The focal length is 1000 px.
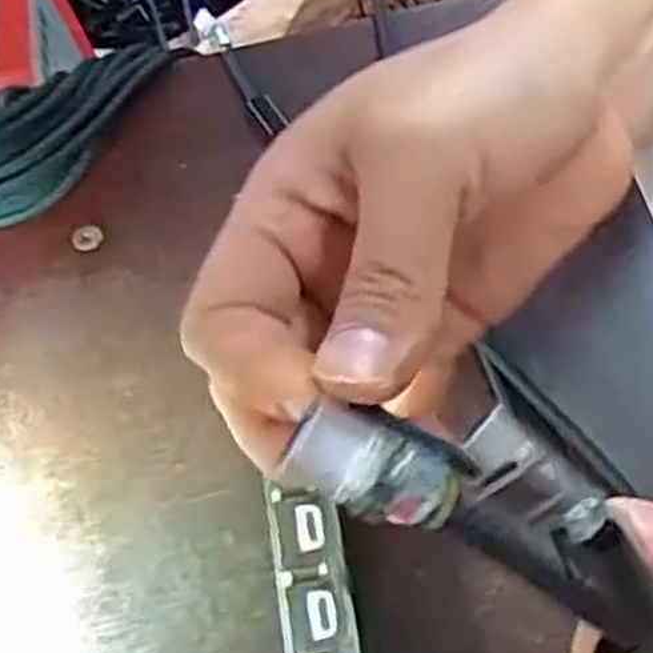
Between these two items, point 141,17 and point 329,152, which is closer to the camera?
point 329,152

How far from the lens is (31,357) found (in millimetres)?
327

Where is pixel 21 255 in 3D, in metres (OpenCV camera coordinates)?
(-0.100, -0.025, 0.345)

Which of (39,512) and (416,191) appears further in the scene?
(39,512)

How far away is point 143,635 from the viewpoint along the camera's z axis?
0.285m

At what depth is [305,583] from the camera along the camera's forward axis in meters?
0.266

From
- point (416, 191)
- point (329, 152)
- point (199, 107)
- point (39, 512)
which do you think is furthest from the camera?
point (199, 107)

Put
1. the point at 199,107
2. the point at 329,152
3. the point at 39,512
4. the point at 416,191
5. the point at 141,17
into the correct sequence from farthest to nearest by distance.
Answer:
1. the point at 141,17
2. the point at 199,107
3. the point at 39,512
4. the point at 329,152
5. the point at 416,191

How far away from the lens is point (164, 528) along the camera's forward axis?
0.296 m

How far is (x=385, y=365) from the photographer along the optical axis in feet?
0.635

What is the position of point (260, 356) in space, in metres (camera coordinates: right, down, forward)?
(-0.013, 0.006, 0.206)

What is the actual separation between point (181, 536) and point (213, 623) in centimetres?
2.6

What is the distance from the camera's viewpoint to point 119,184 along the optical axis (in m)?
0.352

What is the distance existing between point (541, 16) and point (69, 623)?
20.2 centimetres

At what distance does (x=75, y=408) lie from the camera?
0.317 m

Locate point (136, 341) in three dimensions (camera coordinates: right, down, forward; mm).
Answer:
(-59, 4, 324)

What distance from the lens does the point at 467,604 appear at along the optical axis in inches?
10.73

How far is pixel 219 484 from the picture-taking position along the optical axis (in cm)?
30.0

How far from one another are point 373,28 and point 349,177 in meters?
0.163

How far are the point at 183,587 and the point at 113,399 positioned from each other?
6.2cm

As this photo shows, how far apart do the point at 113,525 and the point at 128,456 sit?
20 millimetres

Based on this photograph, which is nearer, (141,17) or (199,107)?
(199,107)

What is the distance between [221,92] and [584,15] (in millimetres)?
167
